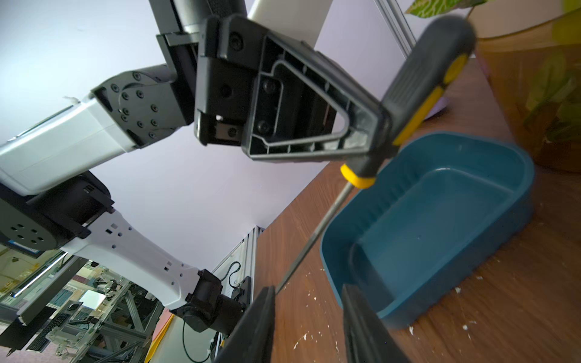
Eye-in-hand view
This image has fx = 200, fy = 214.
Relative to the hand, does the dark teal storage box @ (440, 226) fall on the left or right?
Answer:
right
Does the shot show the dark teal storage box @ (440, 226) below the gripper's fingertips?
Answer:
no
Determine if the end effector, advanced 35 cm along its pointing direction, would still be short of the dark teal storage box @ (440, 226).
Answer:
no
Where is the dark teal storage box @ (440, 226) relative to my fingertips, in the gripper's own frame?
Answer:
19.0 cm right / 8.3 cm down / 15.9 cm forward
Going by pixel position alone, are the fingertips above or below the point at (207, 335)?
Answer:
above
